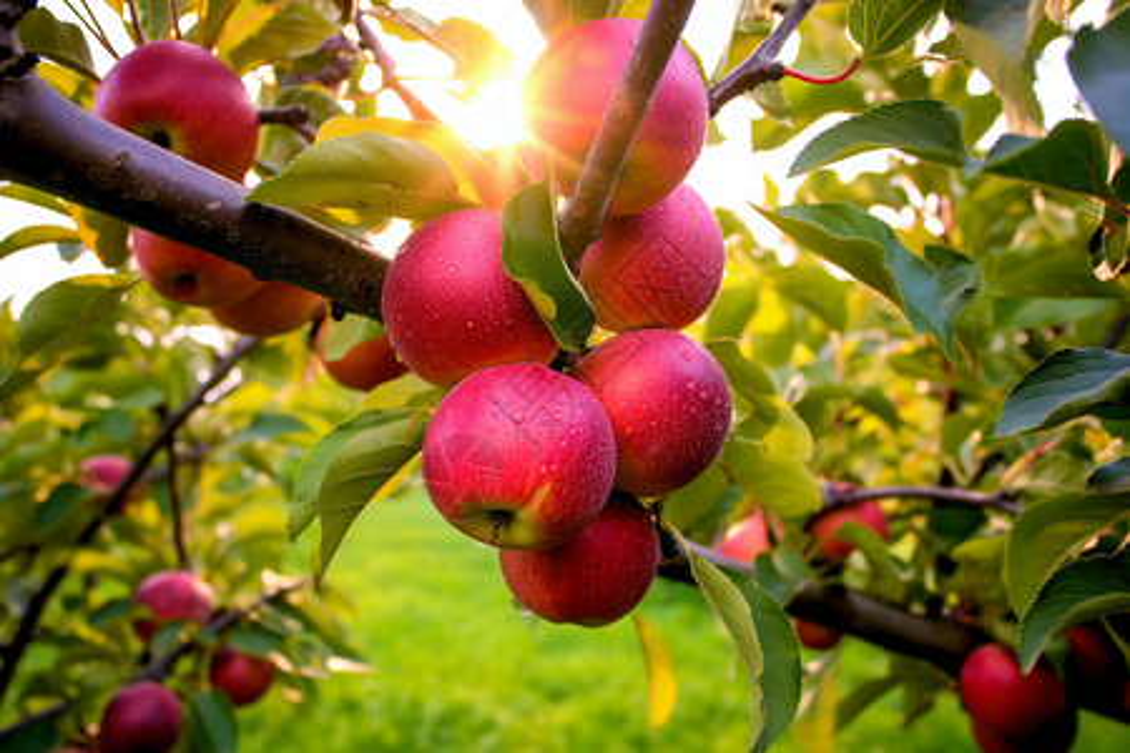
Q: Tell me the width of the ripe fruit at (x=588, y=96) in the real world. (in centimetres) Round it. Number only.
A: 7
Q: What is the real-world size of the apple leaf at (x=365, y=179) at its longest (centimetres)? Round it. Number only.
A: 8
Q: How far are the ripe fruit at (x=588, y=96) and the leaf at (x=872, y=259) from each other (centimetres)? Round it. Number only.
A: 13
